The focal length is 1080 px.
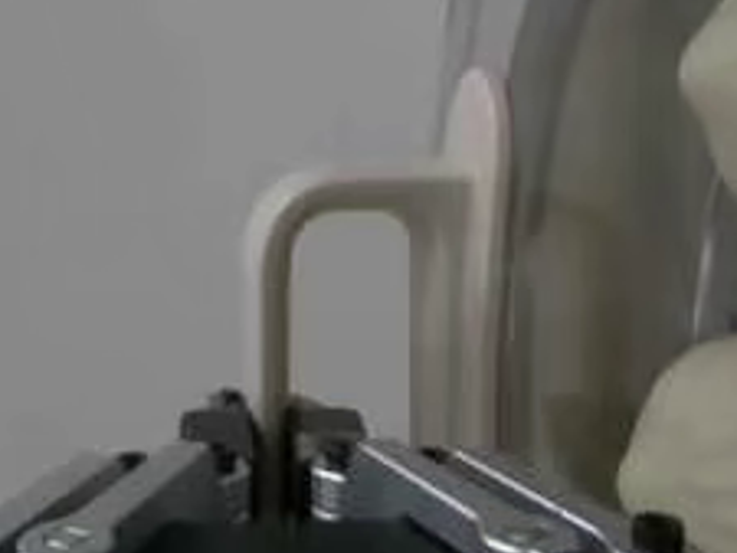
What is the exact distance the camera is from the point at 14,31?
20.52 inches

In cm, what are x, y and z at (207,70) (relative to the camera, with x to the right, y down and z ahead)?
(-8.3, -10.6, 54.2)

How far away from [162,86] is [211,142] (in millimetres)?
38

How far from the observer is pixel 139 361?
1.738ft

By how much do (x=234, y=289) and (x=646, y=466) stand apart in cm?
27.8

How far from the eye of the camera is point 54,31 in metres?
0.526

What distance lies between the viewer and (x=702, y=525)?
28.8cm

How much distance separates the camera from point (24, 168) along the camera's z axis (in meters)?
0.521

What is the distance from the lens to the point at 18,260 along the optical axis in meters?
0.519

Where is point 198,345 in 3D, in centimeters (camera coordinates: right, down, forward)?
(-8.6, 3.4, 53.6)

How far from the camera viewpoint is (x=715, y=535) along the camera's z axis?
285 mm

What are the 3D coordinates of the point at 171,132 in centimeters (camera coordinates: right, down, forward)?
(-10.1, -7.3, 53.7)

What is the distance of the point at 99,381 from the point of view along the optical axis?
0.525 m

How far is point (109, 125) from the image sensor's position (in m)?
0.531
